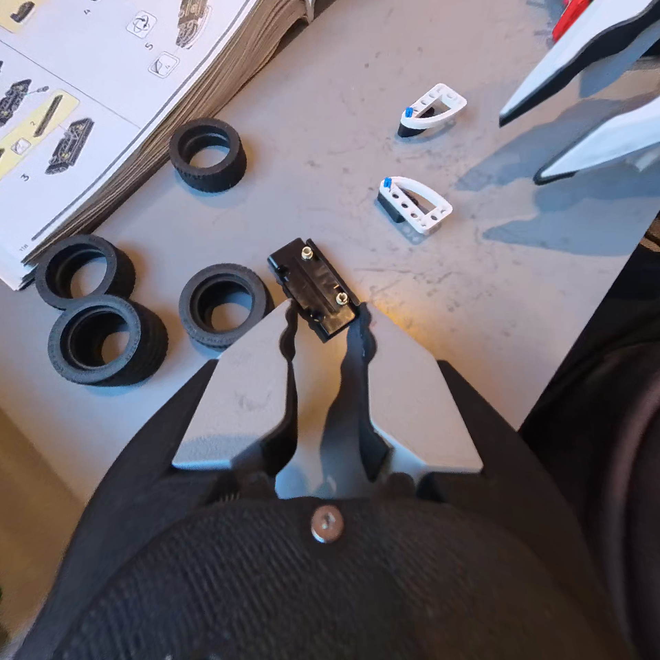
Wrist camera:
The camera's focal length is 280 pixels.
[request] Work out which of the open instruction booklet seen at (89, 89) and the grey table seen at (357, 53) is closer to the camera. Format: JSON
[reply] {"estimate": "open instruction booklet"}
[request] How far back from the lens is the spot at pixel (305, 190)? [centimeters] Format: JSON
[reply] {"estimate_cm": 17.3}
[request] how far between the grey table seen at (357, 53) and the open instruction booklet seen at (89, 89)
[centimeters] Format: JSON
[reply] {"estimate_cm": 17.8}
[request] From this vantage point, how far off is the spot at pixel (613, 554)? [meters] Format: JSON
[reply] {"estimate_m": 0.156}
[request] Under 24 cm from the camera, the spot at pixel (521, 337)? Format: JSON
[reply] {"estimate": true}
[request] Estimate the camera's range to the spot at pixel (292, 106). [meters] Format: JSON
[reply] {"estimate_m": 0.188}
